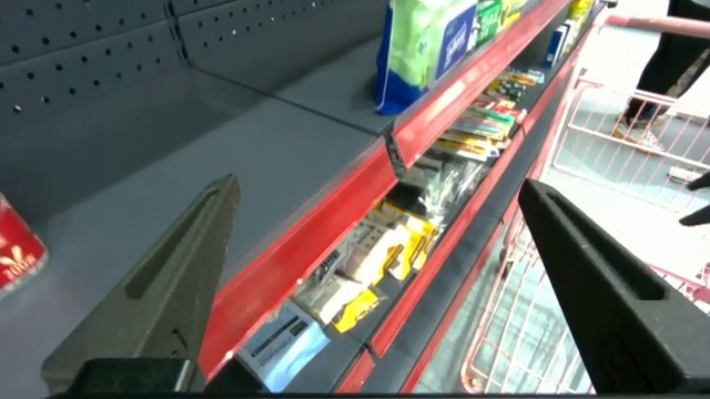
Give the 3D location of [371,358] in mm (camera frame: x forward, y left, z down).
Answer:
(641, -31, 268)

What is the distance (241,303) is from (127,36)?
36.6cm

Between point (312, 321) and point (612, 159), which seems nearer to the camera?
point (312, 321)

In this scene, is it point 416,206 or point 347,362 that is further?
point 416,206

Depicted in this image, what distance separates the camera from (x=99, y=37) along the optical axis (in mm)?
394

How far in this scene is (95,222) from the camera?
0.907ft

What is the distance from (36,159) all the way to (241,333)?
284 mm

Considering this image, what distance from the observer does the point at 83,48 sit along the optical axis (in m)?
0.386

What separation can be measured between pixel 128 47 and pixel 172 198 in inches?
9.96

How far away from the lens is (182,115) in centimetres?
38.8

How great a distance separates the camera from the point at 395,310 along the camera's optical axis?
68.7 centimetres

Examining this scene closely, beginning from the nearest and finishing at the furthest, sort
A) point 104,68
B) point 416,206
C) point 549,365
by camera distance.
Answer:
1. point 104,68
2. point 416,206
3. point 549,365

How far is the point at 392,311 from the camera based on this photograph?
0.680 meters

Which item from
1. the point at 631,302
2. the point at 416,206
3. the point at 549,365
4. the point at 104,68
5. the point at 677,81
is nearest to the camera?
the point at 631,302

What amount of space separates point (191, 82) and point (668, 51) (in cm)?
207.3

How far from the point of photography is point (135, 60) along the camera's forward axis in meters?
0.432

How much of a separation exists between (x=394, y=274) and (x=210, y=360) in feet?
1.743

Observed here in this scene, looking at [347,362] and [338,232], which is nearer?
[338,232]

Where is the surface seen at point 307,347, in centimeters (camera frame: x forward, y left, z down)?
(59.7, 7.5, 23.1)

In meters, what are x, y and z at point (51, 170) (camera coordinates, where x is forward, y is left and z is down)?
(0.331, 0.275, -0.033)

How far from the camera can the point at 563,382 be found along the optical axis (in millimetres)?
1056

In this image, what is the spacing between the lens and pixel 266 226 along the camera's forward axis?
0.251 metres

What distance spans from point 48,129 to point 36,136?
0.045 ft
